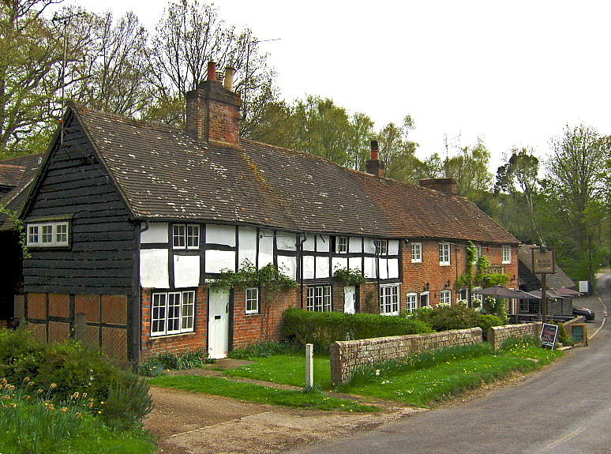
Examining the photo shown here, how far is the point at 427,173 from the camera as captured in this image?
57.8 m

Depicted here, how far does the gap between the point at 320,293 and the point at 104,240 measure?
8886 millimetres

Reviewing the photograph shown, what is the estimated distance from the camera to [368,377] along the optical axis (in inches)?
568

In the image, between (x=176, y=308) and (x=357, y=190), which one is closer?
(x=176, y=308)

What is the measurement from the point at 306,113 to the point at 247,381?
3401cm

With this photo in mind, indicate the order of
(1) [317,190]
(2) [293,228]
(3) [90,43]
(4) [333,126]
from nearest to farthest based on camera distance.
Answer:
(2) [293,228] → (1) [317,190] → (3) [90,43] → (4) [333,126]

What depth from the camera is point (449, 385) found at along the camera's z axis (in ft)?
46.8

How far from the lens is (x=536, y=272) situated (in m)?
26.8

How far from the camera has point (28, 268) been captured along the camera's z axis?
20.3 metres

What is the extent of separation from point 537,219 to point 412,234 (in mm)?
41142

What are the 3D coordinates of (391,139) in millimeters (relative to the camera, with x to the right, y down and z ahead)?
(7444, -7616, 52250)

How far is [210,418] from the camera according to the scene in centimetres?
1109

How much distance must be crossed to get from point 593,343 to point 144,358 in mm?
22086

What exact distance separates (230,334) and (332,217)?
24.3ft

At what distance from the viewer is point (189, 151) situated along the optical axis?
21.3 metres

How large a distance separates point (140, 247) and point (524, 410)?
414 inches

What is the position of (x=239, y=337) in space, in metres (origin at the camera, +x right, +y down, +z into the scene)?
(-2.12, 3.56, 19.38)

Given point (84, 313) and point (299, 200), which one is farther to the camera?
point (299, 200)

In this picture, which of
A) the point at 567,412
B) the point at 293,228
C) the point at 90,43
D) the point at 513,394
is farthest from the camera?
the point at 90,43

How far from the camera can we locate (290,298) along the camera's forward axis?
2156cm

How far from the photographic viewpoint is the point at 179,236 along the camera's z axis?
58.3 ft

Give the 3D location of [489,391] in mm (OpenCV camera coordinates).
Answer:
(4646, 4157, 15219)

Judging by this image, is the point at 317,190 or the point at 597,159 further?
the point at 597,159
